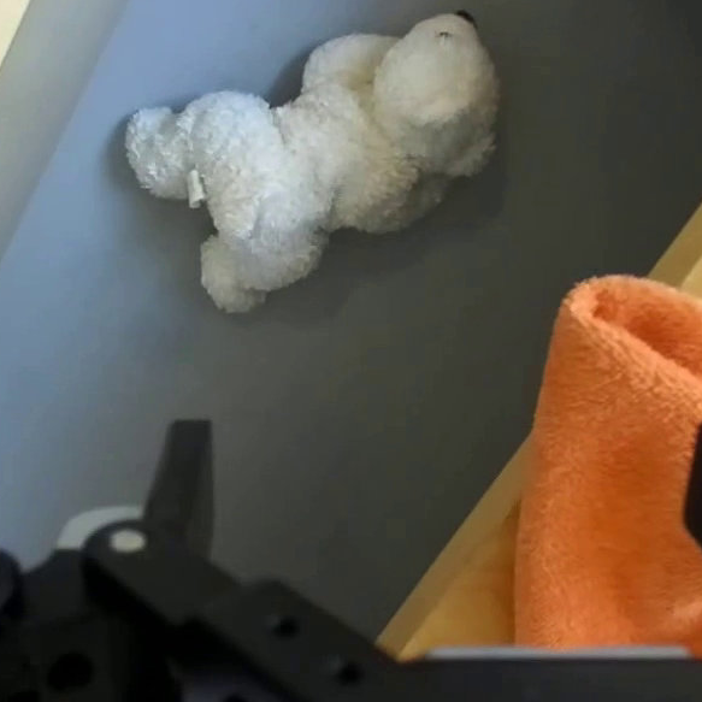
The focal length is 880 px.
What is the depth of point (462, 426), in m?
0.556
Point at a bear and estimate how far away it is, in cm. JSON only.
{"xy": [332, 155], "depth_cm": 43.0}
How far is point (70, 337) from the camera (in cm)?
54.1
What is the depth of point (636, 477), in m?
0.250
